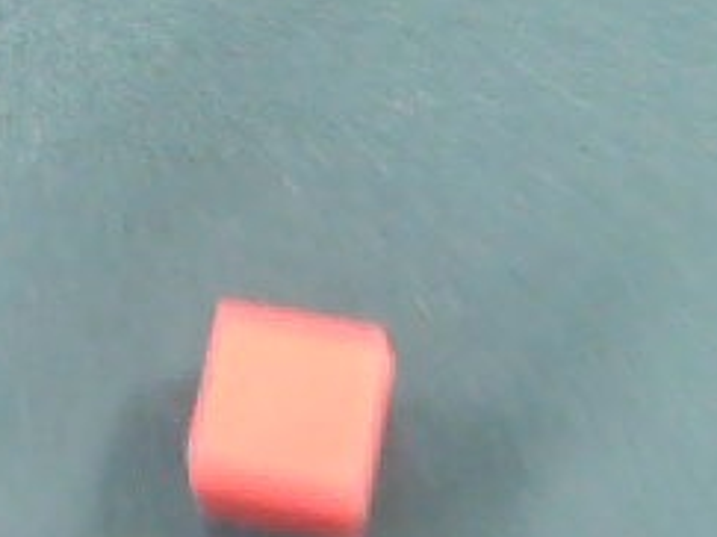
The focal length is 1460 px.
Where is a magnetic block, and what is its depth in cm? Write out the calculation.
Location: (299, 385)
Edge pixels: (269, 530), (308, 315)
Apparent span = sqrt((308 - 269)^2 + (530 - 315)^2) = 219 px
Actual span: about 4.4 cm
Distance = focal length * actual span / apparent span = 1460 * 4.4 / 219 = 29.3 cm
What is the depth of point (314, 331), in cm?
29.1
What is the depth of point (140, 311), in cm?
32.7
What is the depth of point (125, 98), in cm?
34.8
